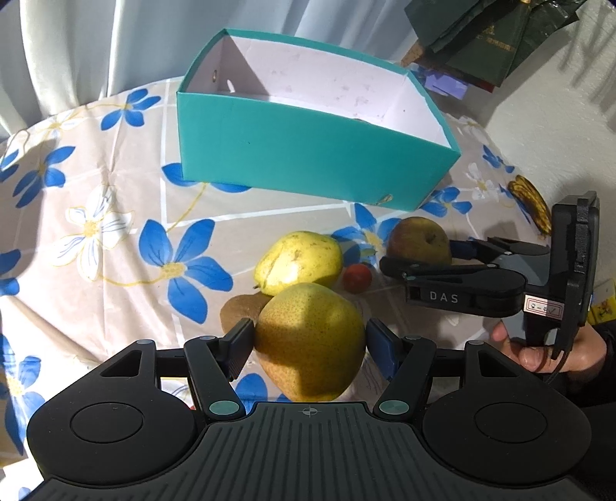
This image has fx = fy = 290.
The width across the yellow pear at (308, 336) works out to 5.1 cm.
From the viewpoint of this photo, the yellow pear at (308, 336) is 11.8 cm away.
